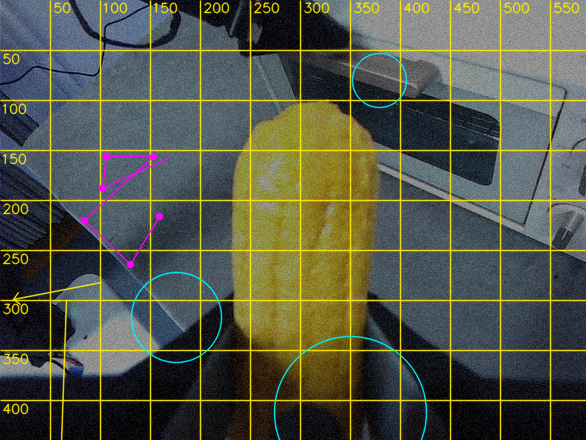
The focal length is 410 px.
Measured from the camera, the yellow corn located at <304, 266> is nine centimetres away.
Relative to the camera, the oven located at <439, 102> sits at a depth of thirty-two centimetres.
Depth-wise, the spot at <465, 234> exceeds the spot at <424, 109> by eight centimetres.
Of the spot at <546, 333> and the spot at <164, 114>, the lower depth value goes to the spot at <546, 333>.
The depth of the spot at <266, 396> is ten centimetres.
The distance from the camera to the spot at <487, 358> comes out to thirty-six centimetres.
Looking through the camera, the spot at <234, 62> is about sixty-seven centimetres away.
